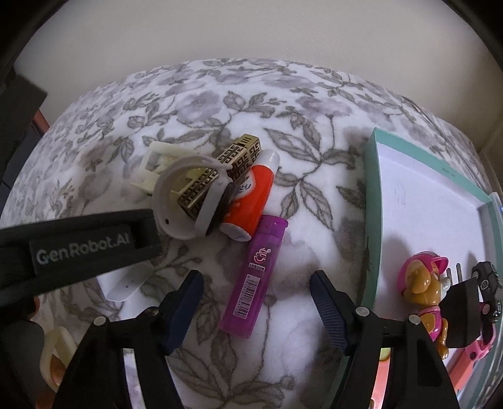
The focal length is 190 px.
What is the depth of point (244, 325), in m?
0.099
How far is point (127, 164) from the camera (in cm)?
16.8
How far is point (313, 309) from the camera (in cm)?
10.9
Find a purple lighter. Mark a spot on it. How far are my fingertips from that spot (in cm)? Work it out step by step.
Where the fingertips would meet: at (256, 275), depth ≈ 12.9 cm
Purple lighter: at (250, 288), depth ≈ 10.7 cm
Forward = object depth - fingertip depth = 10.7 - 12.9 = -2.2 cm
Right of the fingertips ≈ -0.4 cm
Down from the fingertips ≈ 0.2 cm
Straight-line distance = √(forward² + right² + down²) = √((-2.2)² + (-0.4)² + 0.2²) = 2.2 cm
